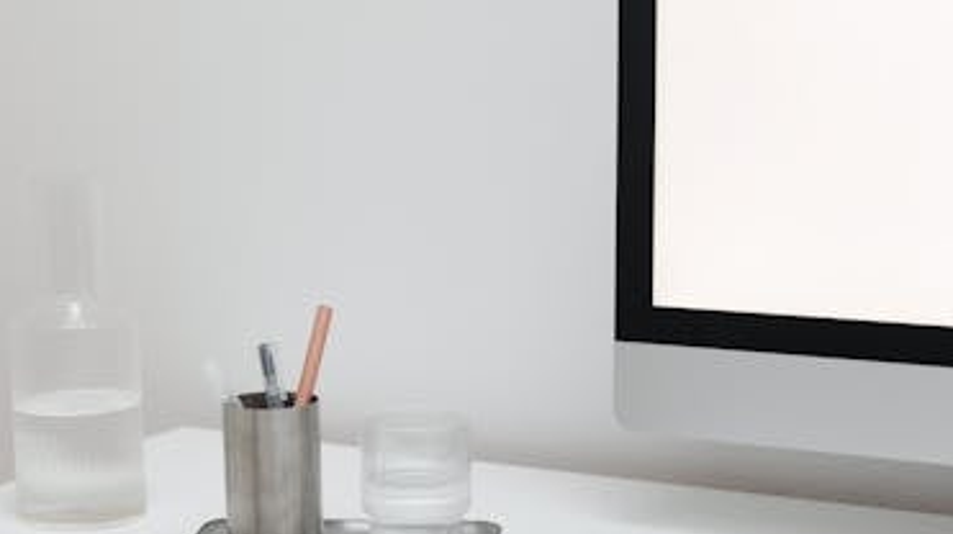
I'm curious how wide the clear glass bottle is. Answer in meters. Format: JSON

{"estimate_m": 0.08}

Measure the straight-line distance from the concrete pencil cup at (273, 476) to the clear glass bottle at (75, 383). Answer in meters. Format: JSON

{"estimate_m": 0.22}

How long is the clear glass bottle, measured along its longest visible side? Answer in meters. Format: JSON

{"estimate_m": 0.22}

